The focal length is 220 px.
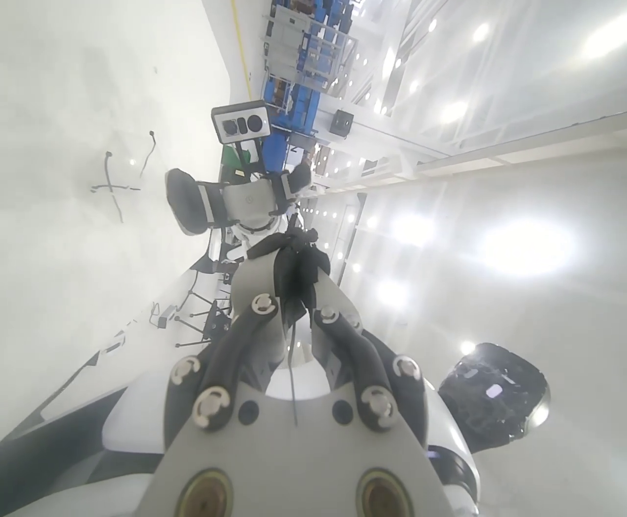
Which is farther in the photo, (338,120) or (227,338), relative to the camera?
(338,120)

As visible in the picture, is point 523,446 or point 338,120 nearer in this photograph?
point 523,446

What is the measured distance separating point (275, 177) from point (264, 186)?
0.01 metres

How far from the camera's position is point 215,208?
0.788 feet

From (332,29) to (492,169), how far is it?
12.606 feet

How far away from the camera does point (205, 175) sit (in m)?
0.61

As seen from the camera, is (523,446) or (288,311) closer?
(288,311)

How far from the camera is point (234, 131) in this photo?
0.820 ft

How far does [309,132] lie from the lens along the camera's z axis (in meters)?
4.62

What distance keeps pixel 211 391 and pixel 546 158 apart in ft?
12.09

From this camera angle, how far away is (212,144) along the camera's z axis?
60.8 cm

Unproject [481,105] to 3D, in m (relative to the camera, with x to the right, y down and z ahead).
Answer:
(2.734, -2.304, 3.327)

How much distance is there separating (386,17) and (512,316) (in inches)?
245.99

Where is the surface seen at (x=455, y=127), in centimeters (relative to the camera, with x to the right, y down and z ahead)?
(265.7, -223.6, 378.0)

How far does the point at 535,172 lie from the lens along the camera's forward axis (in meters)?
2.49

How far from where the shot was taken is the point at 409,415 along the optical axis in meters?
0.07

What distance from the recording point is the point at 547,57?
2548 mm

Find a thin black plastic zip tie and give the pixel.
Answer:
(293,337)
